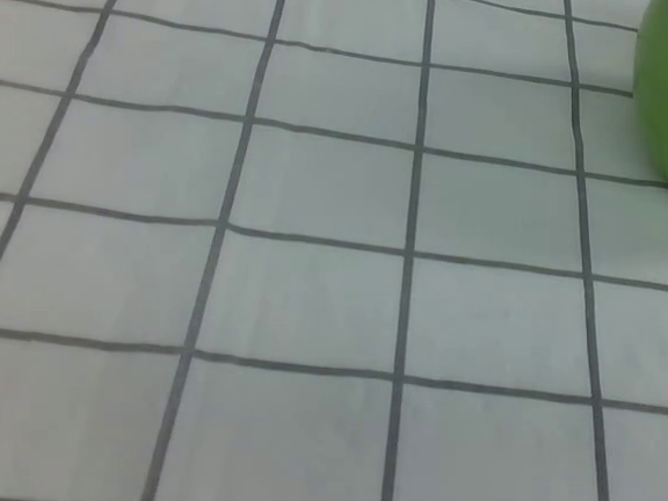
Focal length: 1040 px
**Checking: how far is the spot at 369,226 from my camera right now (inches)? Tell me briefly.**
Roughly 10.8 inches from the viewpoint.

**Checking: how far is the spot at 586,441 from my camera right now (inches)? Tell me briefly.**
Roughly 9.3 inches from the viewpoint.

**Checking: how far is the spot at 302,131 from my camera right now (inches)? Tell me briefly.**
Roughly 11.6 inches from the viewpoint.

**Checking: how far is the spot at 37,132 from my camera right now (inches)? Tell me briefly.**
Roughly 11.2 inches from the viewpoint.

